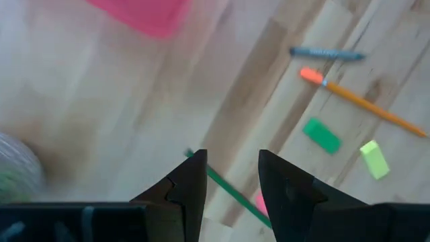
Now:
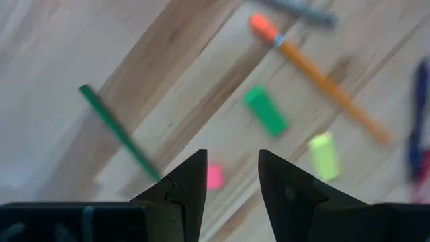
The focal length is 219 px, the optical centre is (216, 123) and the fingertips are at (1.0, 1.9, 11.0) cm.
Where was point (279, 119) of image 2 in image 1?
[332, 140]
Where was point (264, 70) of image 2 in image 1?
[315, 105]
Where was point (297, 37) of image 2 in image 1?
[335, 75]
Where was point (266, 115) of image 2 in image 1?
[323, 139]
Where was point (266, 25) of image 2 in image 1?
[311, 73]
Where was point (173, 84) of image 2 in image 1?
[249, 132]
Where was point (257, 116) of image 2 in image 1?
[315, 141]
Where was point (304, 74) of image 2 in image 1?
[346, 100]
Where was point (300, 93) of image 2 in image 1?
[345, 115]
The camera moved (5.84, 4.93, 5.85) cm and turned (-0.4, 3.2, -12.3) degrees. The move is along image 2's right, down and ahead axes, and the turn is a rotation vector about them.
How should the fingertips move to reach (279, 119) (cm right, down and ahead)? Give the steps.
Match in image 1: (332, 140)
Lens distortion: small
Without the rotation = (332, 140) rotated by (0.4, -3.2, 12.3) degrees = (311, 160)
Shift in y = 160 - 119 = 41 px
Pixels from centre = 160 - 123 = 37 px
Depth = (focal length * move down - pixels from centre * move ahead) / shift = (219 * 4.93 - 37 * 5.85) / 41 = (1079.67 - 216.45) / 41 = 863.22 / 41 = 21.1 cm
Right of the camera = (x - centre x) * depth / focal length = (279 - 216) * 21.1 / 219 = 6.1 cm
Down from the camera = (y - centre y) * depth / focal length = (119 - 123) * 21.1 / 219 = -0.4 cm
Offset = (right, down, depth) - fingertips = (6.1, -0.4, 21.1) - (1.0, 1.9, 11.0) = (5.1, -2.3, 10.1) cm
Is that point where the fingertips would close? no
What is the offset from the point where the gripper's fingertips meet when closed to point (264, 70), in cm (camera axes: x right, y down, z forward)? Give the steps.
Match in image 1: (315, 105)
Lens distortion: small
Without the rotation = (315, 105) rotated by (0.4, -3.2, 12.3) degrees = (302, 124)
Shift in y = 124 - 70 = 54 px
Pixels from centre = 124 - 123 = 1 px
Depth = (focal length * move down - pixels from centre * move ahead) / shift = (219 * 4.93 - 1 * 5.85) / 54 = (1079.67 - 5.85) / 54 = 1073.82 / 54 = 19.9 cm
Right of the camera = (x - centre x) * depth / focal length = (264 - 216) * 19.9 / 219 = 4.4 cm
Down from the camera = (y - centre y) * depth / focal length = (70 - 123) * 19.9 / 219 = -4.8 cm
Offset = (right, down, depth) - fingertips = (4.4, -4.8, 19.9) - (1.0, 1.9, 11.0) = (3.4, -6.7, 8.9) cm
Is that point where the fingertips would close? no
